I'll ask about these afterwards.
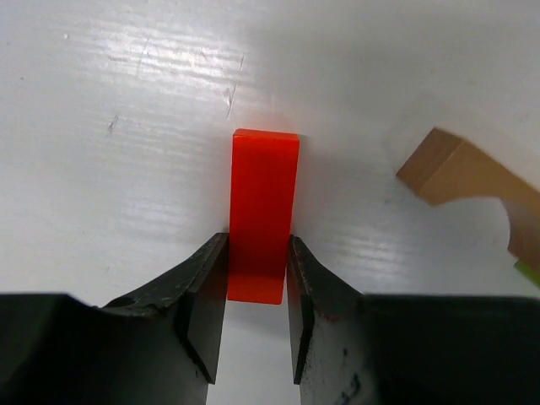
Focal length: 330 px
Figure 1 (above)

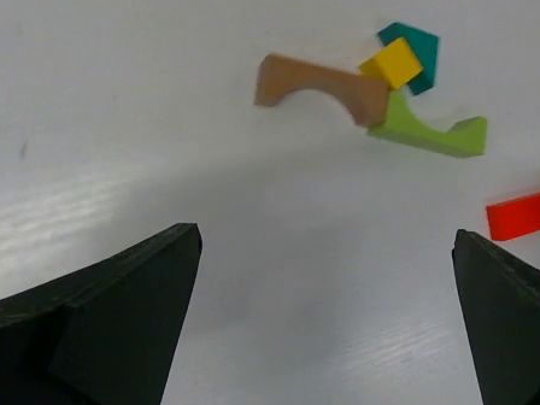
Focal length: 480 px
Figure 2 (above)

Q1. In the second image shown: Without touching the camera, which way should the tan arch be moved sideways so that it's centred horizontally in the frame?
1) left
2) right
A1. 1

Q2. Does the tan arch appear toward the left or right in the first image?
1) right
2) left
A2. 1

